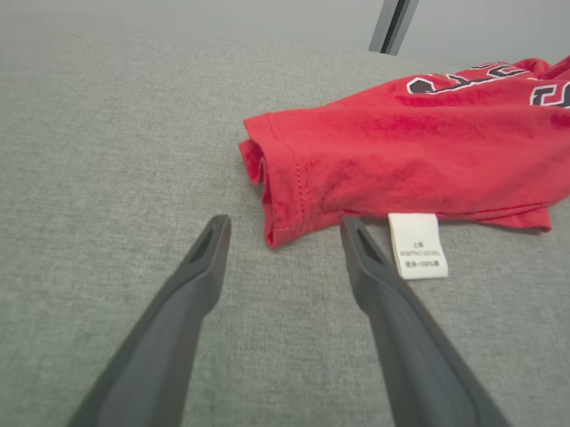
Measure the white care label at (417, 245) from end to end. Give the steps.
True size ≈ 3.2 cm
Edges: (412, 213), (424, 279)
Apparent size = √((424 − 412)² + (279 − 213)²) = 67 px
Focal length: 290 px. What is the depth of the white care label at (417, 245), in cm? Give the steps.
Distance = focal length × true size ÷ apparent size = 290 × 3.2 ÷ 67 = 13.9 cm
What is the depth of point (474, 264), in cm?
14.5
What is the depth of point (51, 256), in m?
0.117
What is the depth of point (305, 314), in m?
0.119
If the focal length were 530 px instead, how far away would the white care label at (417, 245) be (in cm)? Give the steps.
Distance = focal length × true size ÷ apparent size = 530 × 3.2 ÷ 67 = 25.3 cm
